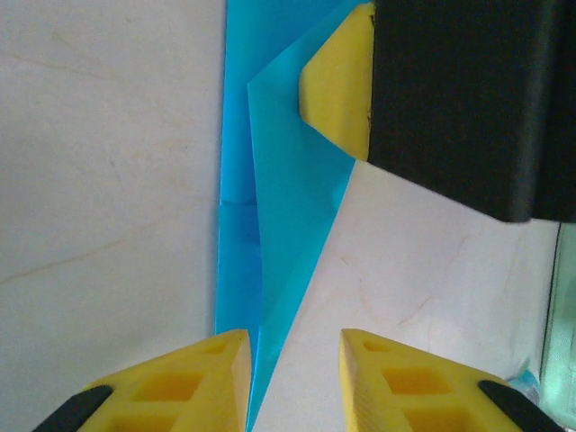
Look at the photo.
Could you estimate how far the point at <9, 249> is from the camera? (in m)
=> 0.08 m.
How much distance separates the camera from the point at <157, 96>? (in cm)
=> 10 cm.
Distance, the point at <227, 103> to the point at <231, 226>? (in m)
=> 0.04 m.
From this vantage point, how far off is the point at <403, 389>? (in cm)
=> 7 cm.
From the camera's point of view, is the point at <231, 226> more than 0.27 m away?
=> No.
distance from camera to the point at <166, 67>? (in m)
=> 0.10 m.
